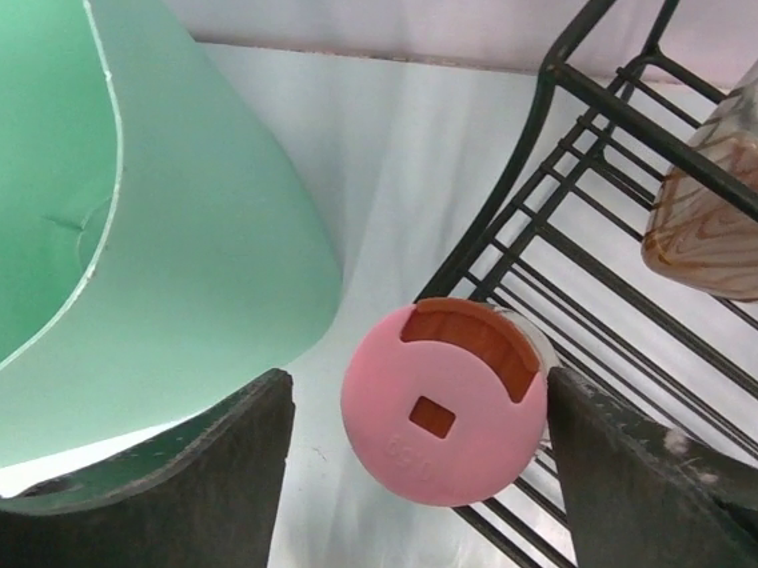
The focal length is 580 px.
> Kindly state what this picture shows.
The picture shows a gripper positioned around a round, pink-topped item beside a black wire rack and a large green object.
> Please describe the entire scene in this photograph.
A round pink object with a small square hole and a curved cutout showing brown beneath is positioned between two dark gripper fingers. A black wire rack extends to the right and holds a clear container with brown, streaked contents, while a large pale green, curved object occupies the left side. The surface behind them is whitish.
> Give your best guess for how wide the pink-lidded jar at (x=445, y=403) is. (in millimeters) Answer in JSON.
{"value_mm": 46}
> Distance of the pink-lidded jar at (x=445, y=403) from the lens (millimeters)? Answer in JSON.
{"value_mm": 125}
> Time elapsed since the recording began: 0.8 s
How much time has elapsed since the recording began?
0.8 seconds.
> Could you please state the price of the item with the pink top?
Its price cannot be determined from the photograph.
